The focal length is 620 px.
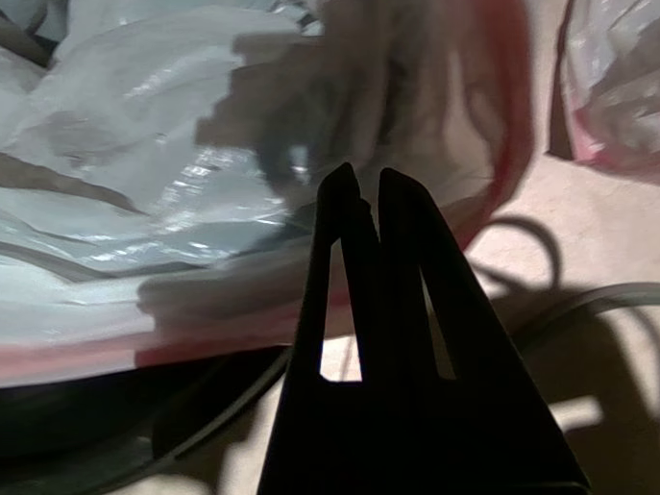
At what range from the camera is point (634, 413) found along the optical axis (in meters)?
0.440

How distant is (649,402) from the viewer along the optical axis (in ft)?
1.437

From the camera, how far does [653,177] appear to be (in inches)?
11.50

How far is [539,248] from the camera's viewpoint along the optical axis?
43.6 centimetres

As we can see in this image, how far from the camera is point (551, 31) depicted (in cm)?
42.5

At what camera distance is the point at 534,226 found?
1.425ft

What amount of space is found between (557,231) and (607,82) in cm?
10.9

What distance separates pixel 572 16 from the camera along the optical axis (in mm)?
396

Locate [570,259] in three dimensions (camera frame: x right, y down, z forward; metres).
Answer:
(0.167, 0.008, 0.434)

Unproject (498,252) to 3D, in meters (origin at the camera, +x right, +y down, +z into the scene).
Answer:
(0.118, 0.003, 0.440)

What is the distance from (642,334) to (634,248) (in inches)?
2.36

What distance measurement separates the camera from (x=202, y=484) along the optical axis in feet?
1.553

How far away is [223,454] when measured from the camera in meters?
0.472

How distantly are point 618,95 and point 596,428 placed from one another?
0.240m

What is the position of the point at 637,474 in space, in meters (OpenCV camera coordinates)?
(0.215, 0.159, 0.443)
